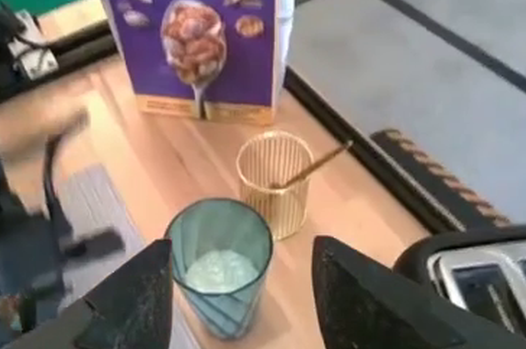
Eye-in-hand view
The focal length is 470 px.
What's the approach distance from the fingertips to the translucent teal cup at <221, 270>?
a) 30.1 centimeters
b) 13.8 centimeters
a
